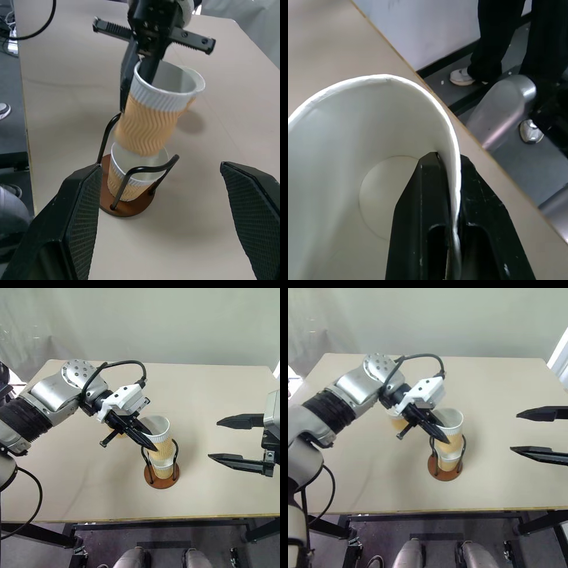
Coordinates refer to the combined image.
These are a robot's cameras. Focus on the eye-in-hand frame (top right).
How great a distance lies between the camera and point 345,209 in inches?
4.64

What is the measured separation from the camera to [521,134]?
1037mm

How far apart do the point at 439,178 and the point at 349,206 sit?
0.07 metres

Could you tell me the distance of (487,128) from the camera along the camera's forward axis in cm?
47.3

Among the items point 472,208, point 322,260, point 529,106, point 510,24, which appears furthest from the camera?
point 510,24

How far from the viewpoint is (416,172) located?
0.239 feet

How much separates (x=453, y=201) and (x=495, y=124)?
41.6cm

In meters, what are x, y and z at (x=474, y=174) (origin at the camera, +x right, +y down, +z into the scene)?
(0.014, 0.010, 0.070)

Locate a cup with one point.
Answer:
(345, 176)

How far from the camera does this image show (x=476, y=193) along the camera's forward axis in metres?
0.07

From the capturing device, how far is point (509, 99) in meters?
0.43

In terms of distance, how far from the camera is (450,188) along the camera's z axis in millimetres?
69

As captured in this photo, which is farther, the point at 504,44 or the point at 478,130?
the point at 504,44

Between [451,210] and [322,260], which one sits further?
[322,260]

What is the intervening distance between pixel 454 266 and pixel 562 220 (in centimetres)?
41.5

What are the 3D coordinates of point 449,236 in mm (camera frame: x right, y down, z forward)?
(6, 25, 61)

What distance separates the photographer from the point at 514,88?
1.411 feet
